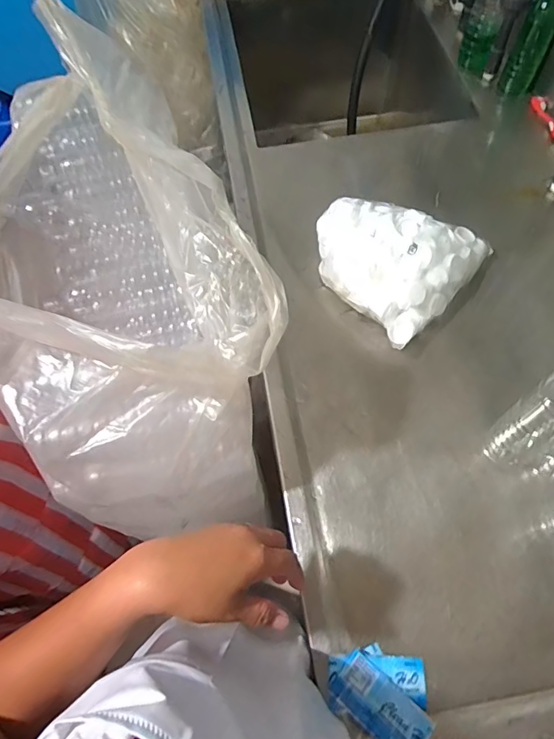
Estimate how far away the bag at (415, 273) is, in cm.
68.1
